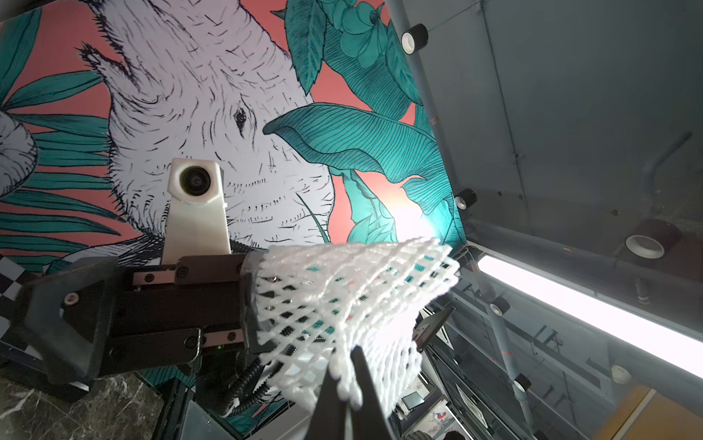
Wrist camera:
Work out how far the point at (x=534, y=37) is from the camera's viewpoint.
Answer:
202 cm
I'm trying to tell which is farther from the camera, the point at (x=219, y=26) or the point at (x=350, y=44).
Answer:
The point at (x=350, y=44)
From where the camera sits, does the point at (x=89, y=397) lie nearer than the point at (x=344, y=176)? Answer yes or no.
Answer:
Yes
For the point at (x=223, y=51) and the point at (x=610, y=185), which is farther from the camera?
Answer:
The point at (x=610, y=185)
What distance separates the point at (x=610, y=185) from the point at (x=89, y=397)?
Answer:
322 cm
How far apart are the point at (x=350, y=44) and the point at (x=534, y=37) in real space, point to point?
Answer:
224 cm
